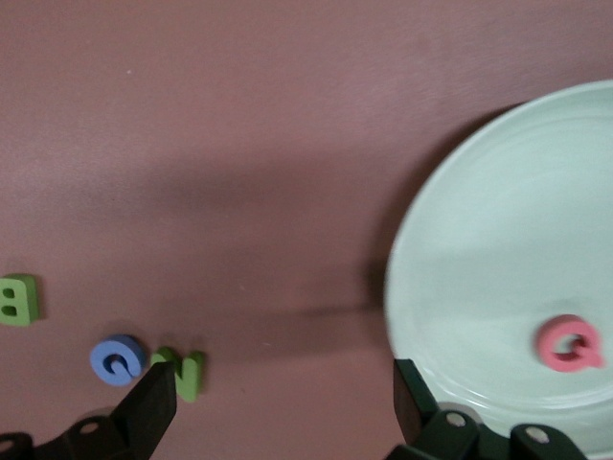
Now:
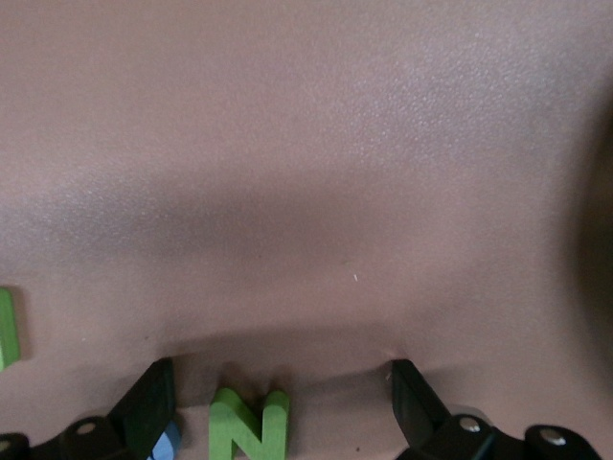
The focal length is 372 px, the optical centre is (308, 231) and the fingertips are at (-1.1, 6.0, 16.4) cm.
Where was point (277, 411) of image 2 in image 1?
[192, 362]
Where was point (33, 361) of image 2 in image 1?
[48, 320]
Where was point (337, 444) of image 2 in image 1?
[231, 386]
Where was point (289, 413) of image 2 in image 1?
[202, 364]
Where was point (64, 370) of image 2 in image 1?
[69, 325]
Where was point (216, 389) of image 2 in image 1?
[158, 347]
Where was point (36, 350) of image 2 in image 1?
[50, 312]
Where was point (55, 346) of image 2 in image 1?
[63, 309]
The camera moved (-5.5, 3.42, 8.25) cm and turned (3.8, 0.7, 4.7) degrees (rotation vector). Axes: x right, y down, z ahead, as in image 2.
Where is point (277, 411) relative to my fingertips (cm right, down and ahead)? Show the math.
Match in image 1: (192, 362)
Lens distortion: small
Without the rotation = (192, 362) rotated by (-3.8, -0.7, -4.7) degrees = (196, 401)
Shift in x = 196 - 277 = -81 px
Pixels from centre = 196 - 308 = -112 px
Depth = (focal length * move right - pixels from centre * move ahead) / shift = (372 * (-5.5) - (-112) * 8.25) / (-81) = (-2046 - (-924)) / (-81) = -1122 / (-81) = 13.9 cm
Right of the camera = (x - centre x) * depth / focal length = (277 - 308) * 13.9 / 372 = -1.2 cm
Down from the camera = (y - centre y) * depth / focal length = (411 - 231) * 13.9 / 372 = 6.7 cm
From the fingertips = (right, down, depth) - fingertips = (-1.2, 6.7, 13.9) - (-1.1, 6.0, 16.4) = (-0.1, 0.7, -2.5) cm
Would closing now pinch that exact spot? yes
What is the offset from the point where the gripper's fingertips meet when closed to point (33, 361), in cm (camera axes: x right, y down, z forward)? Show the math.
Match in image 1: (48, 320)
Lens distortion: small, but the parallax is too slight for a reliable depth
Depth by eye ~ 14.5 cm
Right of the camera ~ -10.9 cm
Down from the camera ~ 5.1 cm
From the fingertips = (right, down, depth) - fingertips = (-10.9, 5.1, 14.5) - (-1.1, 6.0, 16.4) = (-9.8, -0.9, -1.9) cm
Would closing now pinch that exact spot? no
